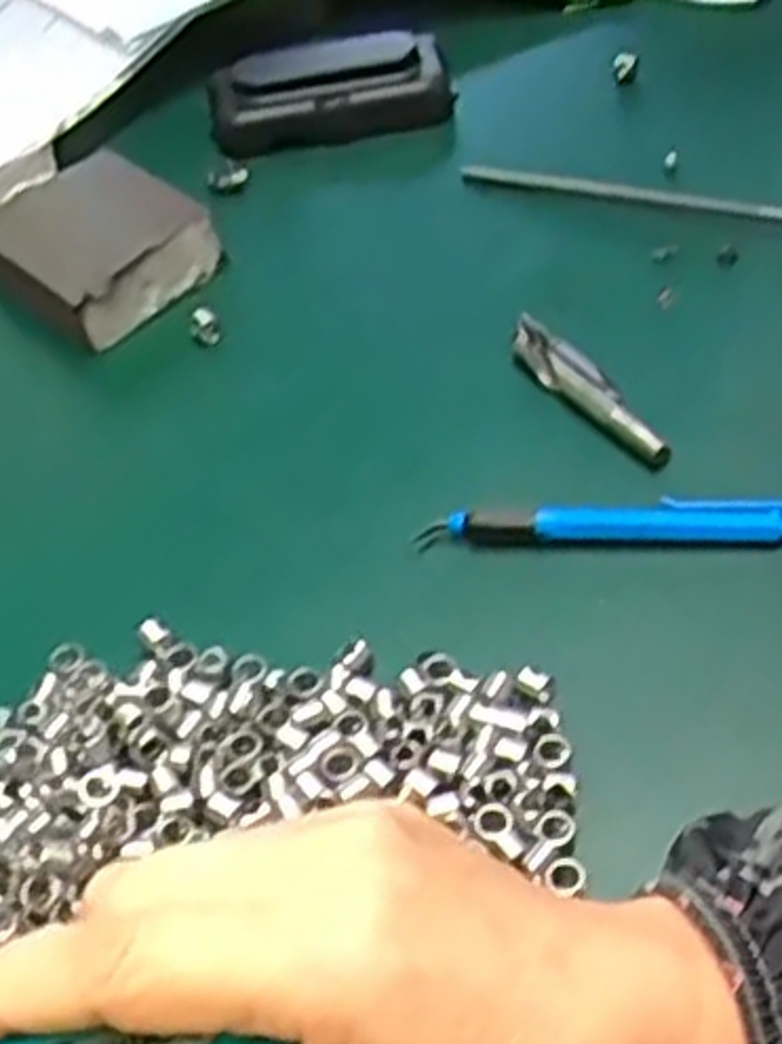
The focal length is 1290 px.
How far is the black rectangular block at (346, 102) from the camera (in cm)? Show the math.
Edge pixels: (210, 110), (449, 73)
Physical size ≈ 10.7 cm
Apparent size = sqrt((449 - 210)^2 + (110 - 73)^2) = 242 px
Distance = focal length * physical size / apparent size = 1290 * 10.7 / 242 = 57.0 cm
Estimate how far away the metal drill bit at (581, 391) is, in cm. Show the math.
Edge pixels: (513, 333), (670, 453)
Physical size ≈ 6.8 cm
Apparent size = sqrt((670 - 513)^2 + (453 - 333)^2) = 198 px
Distance = focal length * physical size / apparent size = 1290 * 6.8 / 198 = 44.3 cm
